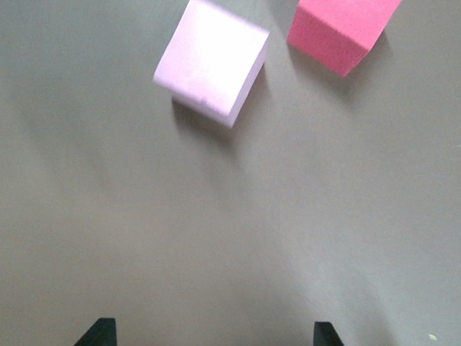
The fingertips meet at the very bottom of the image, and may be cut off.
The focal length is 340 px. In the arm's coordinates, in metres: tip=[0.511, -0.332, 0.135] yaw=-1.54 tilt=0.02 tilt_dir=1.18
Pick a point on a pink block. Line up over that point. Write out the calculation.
Pink block: at (336, 32)
Going straight down, the gripper lands at: (229, 268)
Gap right in the image: about 0.082 m
Gap up in the image: about 0.179 m
Image right, in the arm's axes = (cos(yaw), sin(yaw)) = (cos(-1.54), sin(-1.54)) = (0.031, -1.000)
Image up, in the arm's axes = (-sin(yaw), cos(yaw)) = (1.000, 0.031)
Move = gap right * image right + gap up * image up = 0.082 * (0.031, -1.000) + 0.179 * (1.000, 0.031) = (0.182, -0.076) m
Goal = tip + move = (0.511, -0.332) + (0.182, -0.076) = (0.693, -0.408) m
Length of the move = sqrt(0.182^2 + (-0.076)^2) = 0.197 m
Lined up before the move (within 0.02 m)? 0.197 >= 0.02, so no
